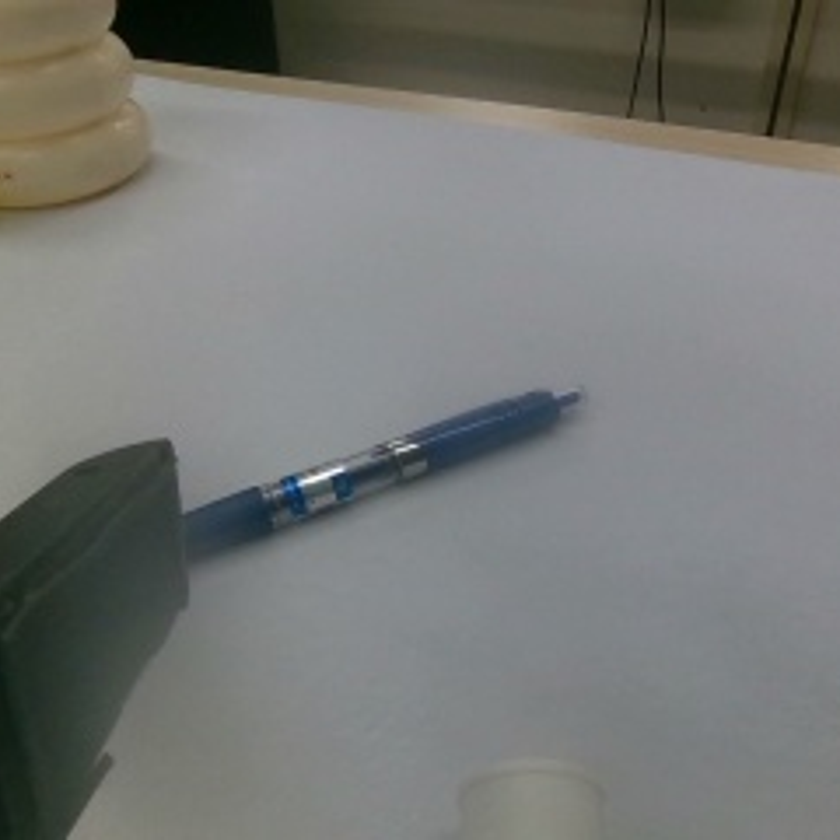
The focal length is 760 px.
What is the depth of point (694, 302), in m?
0.273
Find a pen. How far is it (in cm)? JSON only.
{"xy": [383, 470], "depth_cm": 20.1}
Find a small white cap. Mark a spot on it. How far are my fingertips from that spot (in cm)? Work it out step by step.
Where the fingertips would meet: pixel (517, 463), depth ~ 11.2 cm
Small white cap: pixel (523, 803), depth ~ 13.8 cm
Forward = object depth - fingertip depth = 13.8 - 11.2 = 2.6 cm
Right of the fingertips ~ 0.3 cm
Down from the fingertips ~ 6.3 cm
Total distance = sqrt(forward**2 + right**2 + down**2) = sqrt(2.6**2 + 0.3**2 + 6.3**2) = 6.8 cm
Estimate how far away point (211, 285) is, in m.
0.297
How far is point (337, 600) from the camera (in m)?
0.177
